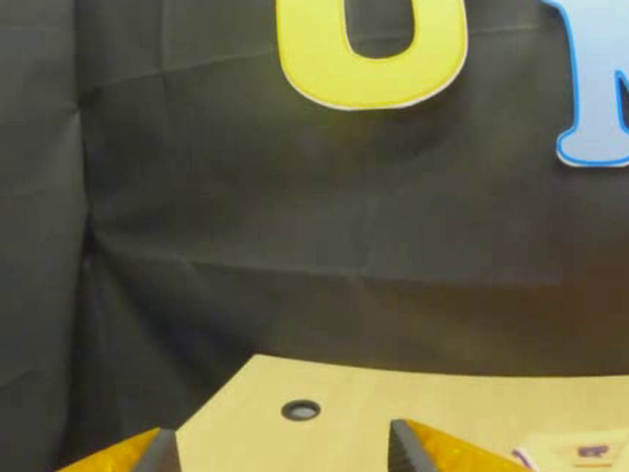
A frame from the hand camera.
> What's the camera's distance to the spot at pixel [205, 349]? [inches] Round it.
It's about 35 inches away.
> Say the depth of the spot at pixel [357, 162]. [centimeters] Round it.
I'd estimate 70 centimeters.
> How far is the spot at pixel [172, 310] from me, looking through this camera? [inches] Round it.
It's roughly 35 inches from the lens.
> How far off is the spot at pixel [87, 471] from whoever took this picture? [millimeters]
Its depth is about 105 millimeters.
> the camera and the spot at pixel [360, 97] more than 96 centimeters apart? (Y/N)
N
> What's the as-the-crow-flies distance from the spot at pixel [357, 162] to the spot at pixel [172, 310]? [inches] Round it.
19 inches or so.
